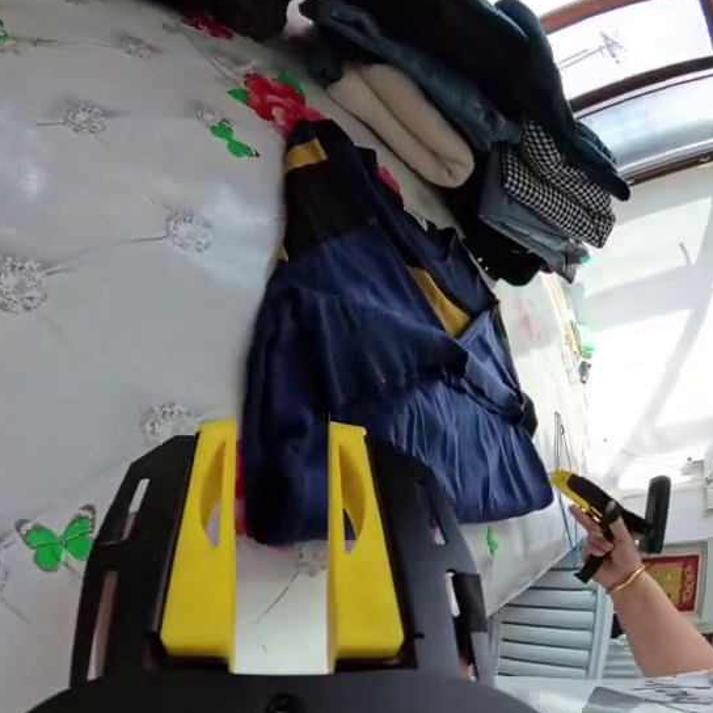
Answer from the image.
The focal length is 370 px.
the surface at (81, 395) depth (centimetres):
15.2
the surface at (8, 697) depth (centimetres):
6.1
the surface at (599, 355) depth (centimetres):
200.2
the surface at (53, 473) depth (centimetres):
12.8
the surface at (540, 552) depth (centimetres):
65.7
